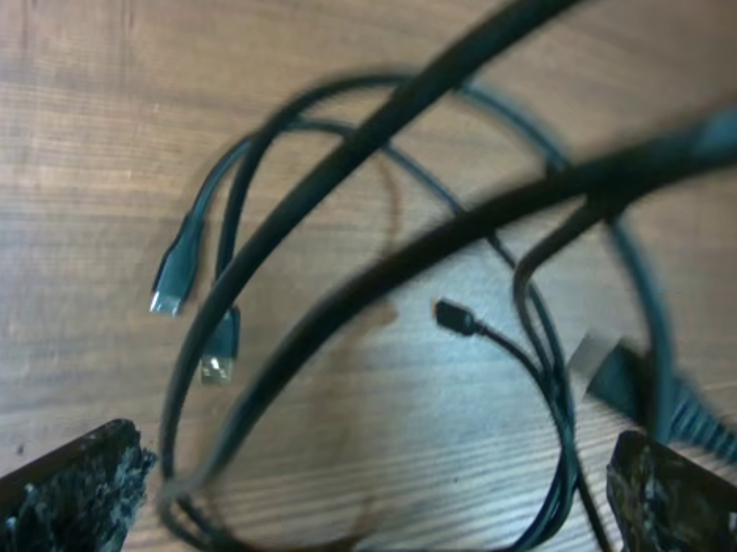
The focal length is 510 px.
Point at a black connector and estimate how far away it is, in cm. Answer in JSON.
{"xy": [181, 260], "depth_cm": 23.0}
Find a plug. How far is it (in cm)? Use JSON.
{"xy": [222, 342], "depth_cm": 23.8}
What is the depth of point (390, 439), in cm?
28.0
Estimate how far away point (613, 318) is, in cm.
37.5
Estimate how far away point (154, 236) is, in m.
0.226
